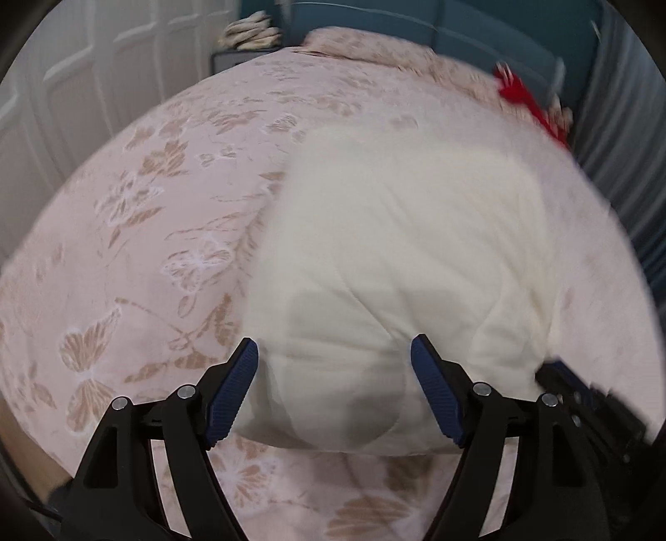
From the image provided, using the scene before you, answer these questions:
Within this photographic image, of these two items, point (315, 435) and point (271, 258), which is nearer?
point (315, 435)

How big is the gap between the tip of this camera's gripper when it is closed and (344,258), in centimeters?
4.2

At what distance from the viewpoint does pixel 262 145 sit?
36.0 cm

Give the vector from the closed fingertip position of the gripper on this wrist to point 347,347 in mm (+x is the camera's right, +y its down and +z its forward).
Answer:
(7, 1, -14)

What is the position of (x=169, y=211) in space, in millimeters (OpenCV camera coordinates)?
(-198, -72, 260)

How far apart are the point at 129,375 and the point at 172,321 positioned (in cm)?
6.6

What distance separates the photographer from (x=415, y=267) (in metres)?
0.135

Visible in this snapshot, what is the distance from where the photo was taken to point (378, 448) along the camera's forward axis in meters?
0.108

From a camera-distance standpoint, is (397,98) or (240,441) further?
(397,98)

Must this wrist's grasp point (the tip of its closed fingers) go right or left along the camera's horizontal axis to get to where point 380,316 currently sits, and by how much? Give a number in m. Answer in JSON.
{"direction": "right", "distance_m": 0.023}

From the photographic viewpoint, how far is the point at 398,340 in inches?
4.64

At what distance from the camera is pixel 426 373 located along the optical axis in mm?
93

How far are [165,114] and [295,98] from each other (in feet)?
1.012

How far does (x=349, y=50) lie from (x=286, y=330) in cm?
134.5

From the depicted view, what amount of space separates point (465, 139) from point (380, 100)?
0.247m

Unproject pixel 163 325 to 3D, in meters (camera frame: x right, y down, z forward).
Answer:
(-0.148, 0.048, 0.186)

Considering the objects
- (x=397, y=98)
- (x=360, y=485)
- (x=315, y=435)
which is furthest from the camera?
(x=397, y=98)

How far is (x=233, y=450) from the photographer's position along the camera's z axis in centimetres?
14.2

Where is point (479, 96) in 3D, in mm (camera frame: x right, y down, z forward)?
(742, -881, 920)

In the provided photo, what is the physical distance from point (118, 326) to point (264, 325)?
17.4cm

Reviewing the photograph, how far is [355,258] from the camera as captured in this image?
0.136 m

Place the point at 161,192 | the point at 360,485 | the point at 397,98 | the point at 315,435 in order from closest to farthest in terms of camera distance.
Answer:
1. the point at 315,435
2. the point at 360,485
3. the point at 161,192
4. the point at 397,98

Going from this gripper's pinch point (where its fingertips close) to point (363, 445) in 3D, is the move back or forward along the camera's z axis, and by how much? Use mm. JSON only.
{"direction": "back", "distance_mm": 23}

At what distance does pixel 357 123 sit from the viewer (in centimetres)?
44.7

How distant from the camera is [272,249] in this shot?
0.142 metres

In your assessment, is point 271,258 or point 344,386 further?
point 271,258

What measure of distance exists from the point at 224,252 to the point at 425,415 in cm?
22.2
